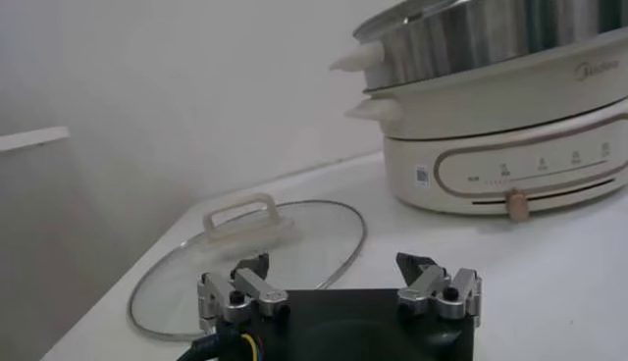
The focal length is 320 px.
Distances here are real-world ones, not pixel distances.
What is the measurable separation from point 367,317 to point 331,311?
0.02m

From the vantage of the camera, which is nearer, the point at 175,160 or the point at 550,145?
the point at 550,145

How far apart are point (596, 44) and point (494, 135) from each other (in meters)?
0.10

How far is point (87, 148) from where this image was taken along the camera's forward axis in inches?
28.15

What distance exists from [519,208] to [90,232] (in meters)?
0.88

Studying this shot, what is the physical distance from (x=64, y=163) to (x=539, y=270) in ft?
2.92

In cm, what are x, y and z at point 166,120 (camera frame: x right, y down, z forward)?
(-33.0, -13.9, 70.2)

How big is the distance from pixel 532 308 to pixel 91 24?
0.84m

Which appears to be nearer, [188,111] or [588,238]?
[588,238]

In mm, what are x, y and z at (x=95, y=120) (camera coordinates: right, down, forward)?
(-484, -138, 698)

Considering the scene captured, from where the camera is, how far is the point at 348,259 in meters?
0.32

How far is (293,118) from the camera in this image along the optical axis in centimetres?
70.8

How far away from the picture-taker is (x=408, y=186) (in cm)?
37.8

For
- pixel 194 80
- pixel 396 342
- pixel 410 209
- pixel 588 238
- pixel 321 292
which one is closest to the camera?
pixel 396 342

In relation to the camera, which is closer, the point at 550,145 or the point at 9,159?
the point at 550,145

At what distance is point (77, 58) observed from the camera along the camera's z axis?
2.174 ft

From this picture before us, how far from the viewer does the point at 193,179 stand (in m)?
0.74

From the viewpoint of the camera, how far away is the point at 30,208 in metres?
0.75

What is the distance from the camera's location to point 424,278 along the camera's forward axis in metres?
0.17

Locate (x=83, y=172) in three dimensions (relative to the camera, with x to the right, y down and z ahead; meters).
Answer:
(-0.533, -0.026, 0.729)

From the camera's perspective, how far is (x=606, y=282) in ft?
0.71

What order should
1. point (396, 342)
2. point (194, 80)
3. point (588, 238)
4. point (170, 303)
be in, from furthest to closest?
point (194, 80)
point (170, 303)
point (588, 238)
point (396, 342)

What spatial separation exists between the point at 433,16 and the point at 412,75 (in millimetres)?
54
